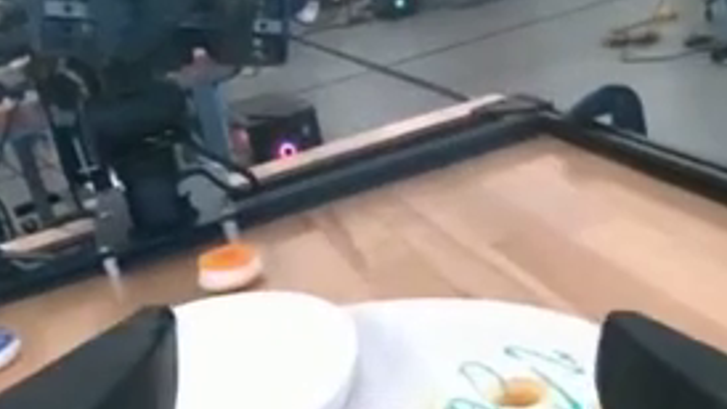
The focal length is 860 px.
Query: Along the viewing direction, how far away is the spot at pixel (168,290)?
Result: 66.3 centimeters
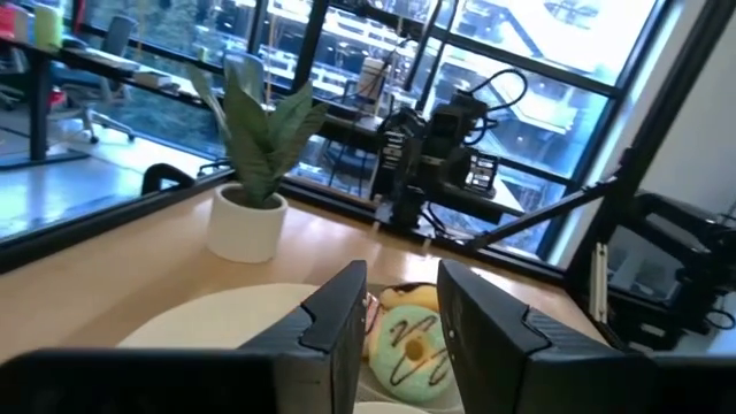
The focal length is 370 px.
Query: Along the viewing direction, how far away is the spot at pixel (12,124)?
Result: 300.9 centimeters
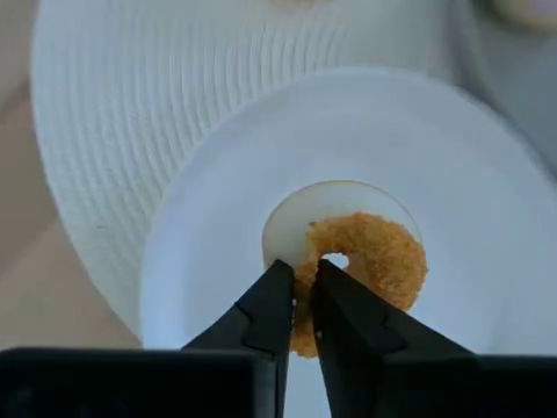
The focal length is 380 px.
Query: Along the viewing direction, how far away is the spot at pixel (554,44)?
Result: 20.5 centimeters
